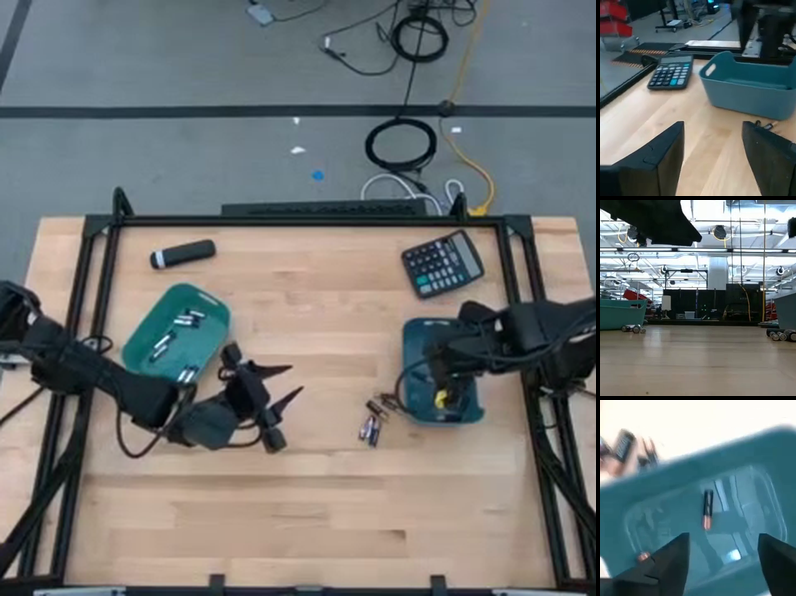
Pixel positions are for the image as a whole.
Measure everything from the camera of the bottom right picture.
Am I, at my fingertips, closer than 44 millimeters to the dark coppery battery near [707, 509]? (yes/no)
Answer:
no
